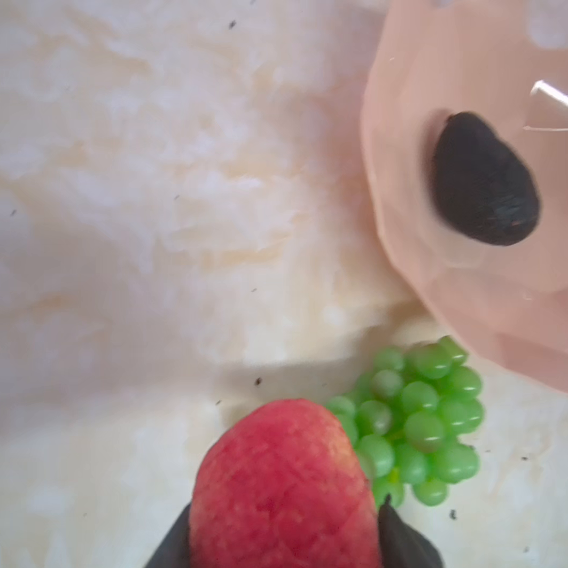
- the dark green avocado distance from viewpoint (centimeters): 23.0
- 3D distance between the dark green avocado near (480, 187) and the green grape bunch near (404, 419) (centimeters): 14.9
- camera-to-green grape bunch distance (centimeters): 18.8
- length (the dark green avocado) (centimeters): 8.4
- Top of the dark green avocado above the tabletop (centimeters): 5.7
